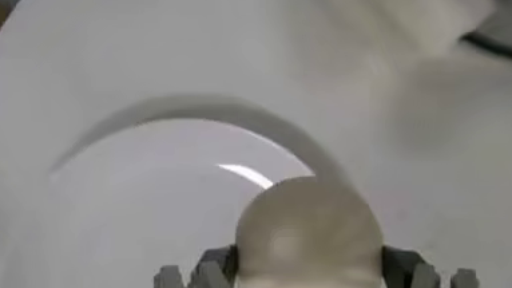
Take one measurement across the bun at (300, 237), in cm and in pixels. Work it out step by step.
Physical size ≈ 7.6 cm
Endpoints: (235, 237), (381, 237)
Size in the image = 381 - 235 = 146 px
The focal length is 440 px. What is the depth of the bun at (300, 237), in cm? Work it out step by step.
Depth = focal length * physical size / size in the image = 440 * 7.6 / 146 = 22.9 cm
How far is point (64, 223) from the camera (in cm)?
38.5
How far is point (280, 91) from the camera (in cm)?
41.7
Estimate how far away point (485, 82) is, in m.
0.446
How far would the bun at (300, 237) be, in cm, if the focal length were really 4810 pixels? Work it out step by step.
Depth = focal length * physical size / size in the image = 4810 * 7.6 / 146 = 250.4 cm
